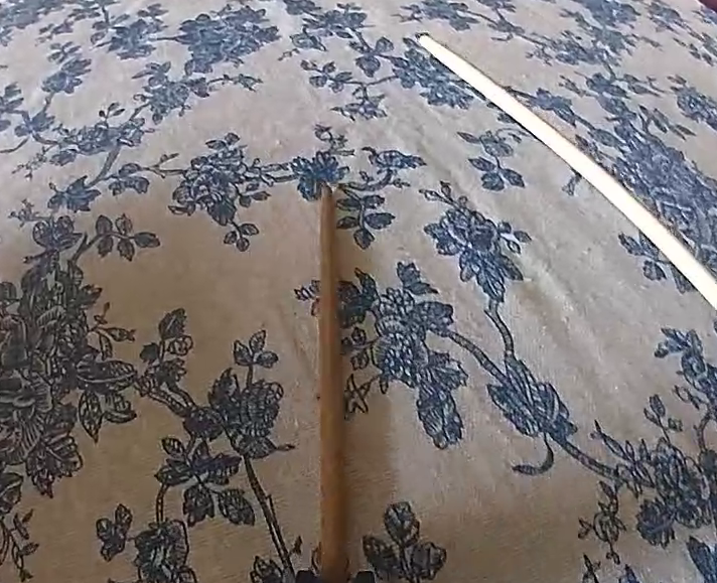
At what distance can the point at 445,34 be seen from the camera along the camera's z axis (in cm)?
28.8

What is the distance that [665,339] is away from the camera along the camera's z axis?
0.169 m

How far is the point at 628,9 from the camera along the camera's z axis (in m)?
0.347

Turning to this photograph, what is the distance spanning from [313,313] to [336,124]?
92 millimetres

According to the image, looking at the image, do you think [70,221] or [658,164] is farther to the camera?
[658,164]

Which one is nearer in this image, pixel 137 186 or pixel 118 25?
pixel 137 186

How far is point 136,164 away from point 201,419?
112 millimetres

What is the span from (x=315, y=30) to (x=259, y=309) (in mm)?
177

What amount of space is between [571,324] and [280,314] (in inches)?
3.23

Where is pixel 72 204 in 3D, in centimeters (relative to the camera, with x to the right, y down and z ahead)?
(-9.8, -3.4, 19.9)

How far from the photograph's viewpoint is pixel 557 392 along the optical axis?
15.5cm

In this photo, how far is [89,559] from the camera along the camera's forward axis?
122 millimetres

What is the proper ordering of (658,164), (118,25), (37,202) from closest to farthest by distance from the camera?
(37,202) → (658,164) → (118,25)

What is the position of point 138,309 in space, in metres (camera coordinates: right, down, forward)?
(-0.062, 0.003, 0.170)

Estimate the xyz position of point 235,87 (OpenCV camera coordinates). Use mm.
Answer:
(-50, -88, 249)

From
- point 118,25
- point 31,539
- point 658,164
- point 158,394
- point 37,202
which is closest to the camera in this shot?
point 31,539

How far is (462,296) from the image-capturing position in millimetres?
175

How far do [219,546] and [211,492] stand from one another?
0.043 feet

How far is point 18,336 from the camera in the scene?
0.534 feet

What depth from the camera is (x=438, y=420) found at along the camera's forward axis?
14.8cm

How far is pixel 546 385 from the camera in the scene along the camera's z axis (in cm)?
15.6

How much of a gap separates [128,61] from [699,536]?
0.294 metres

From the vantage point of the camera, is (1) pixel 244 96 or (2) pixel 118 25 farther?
(2) pixel 118 25
